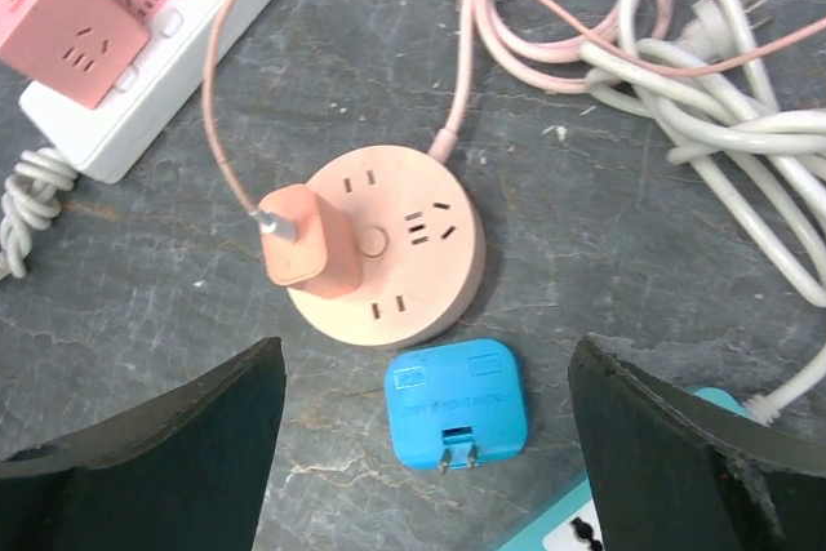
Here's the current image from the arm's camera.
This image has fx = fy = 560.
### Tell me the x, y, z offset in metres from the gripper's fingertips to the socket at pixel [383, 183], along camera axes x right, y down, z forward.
-0.022, -0.067, 0.126

